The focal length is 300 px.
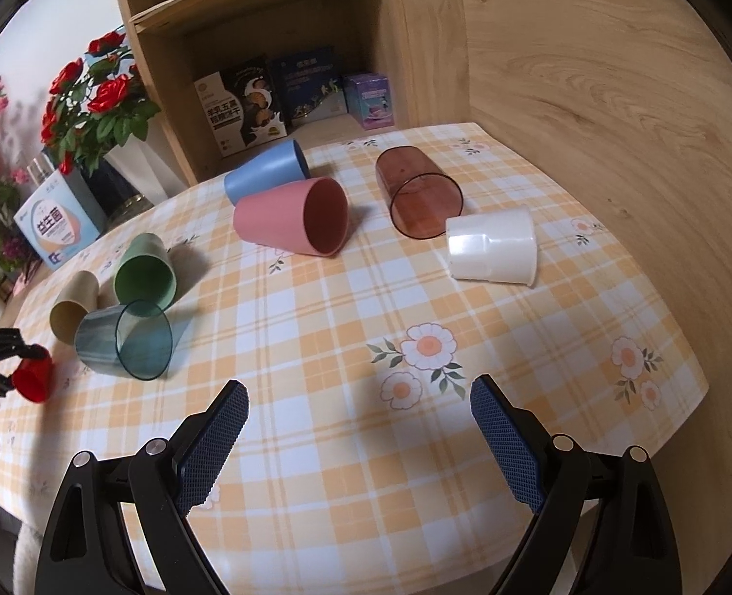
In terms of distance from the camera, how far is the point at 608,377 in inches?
6.48

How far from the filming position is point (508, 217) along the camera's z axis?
0.20 m

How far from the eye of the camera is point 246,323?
24.6cm

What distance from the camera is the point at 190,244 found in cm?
34.9

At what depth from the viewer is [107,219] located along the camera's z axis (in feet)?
1.87

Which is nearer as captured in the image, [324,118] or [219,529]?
[219,529]

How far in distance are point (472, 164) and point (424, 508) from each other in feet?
1.34

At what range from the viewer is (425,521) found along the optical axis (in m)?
0.13

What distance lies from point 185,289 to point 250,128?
50.8 cm

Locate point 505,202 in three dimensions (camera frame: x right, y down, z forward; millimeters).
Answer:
(162, -111, 312)

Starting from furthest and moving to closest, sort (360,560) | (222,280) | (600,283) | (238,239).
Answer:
(238,239)
(222,280)
(600,283)
(360,560)

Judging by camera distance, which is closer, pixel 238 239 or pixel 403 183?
pixel 403 183

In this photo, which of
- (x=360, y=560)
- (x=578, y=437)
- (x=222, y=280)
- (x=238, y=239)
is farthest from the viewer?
(x=238, y=239)

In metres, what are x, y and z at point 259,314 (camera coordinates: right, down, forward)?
(-0.092, 0.015, 0.250)

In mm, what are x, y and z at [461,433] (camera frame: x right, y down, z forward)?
(59, 83, 165)

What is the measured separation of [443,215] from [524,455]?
23.6cm

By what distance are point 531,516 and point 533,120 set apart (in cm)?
45.6

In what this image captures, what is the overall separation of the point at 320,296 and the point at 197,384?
0.425 feet

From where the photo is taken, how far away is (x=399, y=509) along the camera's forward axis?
0.459 ft

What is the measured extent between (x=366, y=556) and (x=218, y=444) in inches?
4.60

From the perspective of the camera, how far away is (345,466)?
16.1cm

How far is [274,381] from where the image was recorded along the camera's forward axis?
0.675 ft

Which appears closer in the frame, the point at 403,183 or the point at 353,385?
the point at 353,385
